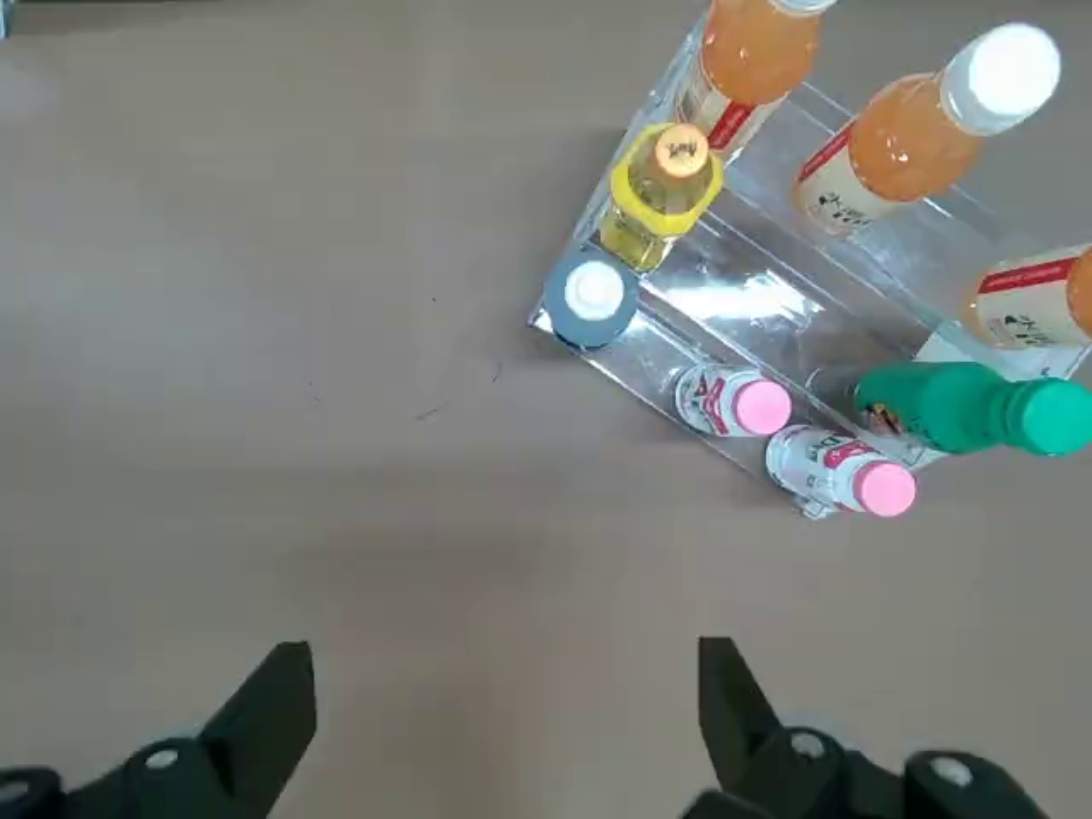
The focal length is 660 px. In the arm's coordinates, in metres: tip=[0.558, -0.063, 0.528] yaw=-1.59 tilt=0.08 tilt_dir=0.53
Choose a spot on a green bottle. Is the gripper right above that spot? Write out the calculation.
Green bottle: at (958, 408)
Where the gripper would land: (562, 441)
Error right in the picture ≈ 0.266 m
Error up in the picture ≈ 0.042 m
Picture right, in the arm's axes = (cos(yaw), sin(yaw)) = (cos(-1.59), sin(-1.59)) = (-0.019, -1.000)
Picture up, in the arm's axes = (-sin(yaw), cos(yaw)) = (1.000, -0.019)
Move = error right · picture right + error up · picture up = 0.266 · (-0.019, -1.000) + 0.042 · (1.000, -0.019) = (0.037, -0.267) m
Goal = tip + move = (0.558, -0.063) + (0.037, -0.267) = (0.595, -0.330) m
Length of the move = √(0.037² + (-0.267)²) = 0.270 m
Lined up (within 0.02 m)? 0.270 ≥ 0.02, so no
